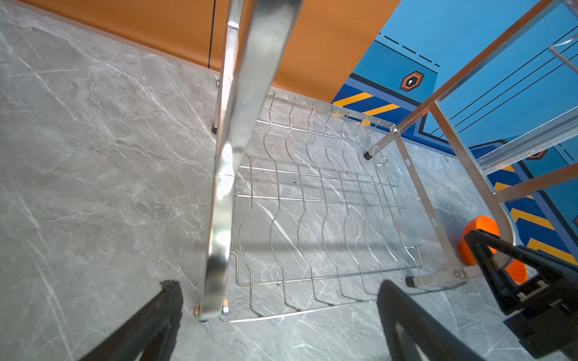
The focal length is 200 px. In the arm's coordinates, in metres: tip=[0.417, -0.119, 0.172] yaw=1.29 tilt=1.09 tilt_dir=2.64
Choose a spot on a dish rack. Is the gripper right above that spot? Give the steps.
Dish rack: at (308, 209)
Where the gripper would land: (222, 308)
Gap right in the image ≈ 0.111 m
Gap up in the image ≈ 0.123 m
Image right, in the arm's axes = (cos(yaw), sin(yaw)) = (cos(1.29), sin(1.29)) = (0.277, 0.961)
Image up, in the arm's axes = (-sin(yaw), cos(yaw)) = (-0.961, 0.277)
Move = gap right × image right + gap up × image up = 0.111 × (0.277, 0.961) + 0.123 × (-0.961, 0.277) = (-0.087, 0.141) m
New position = tip + move = (0.417, -0.119) + (-0.087, 0.141) = (0.330, 0.022) m
Length of the move = √((-0.087)² + 0.141²) = 0.166 m
Lined up (within 0.02 m)? 0.166 ≥ 0.02, so no
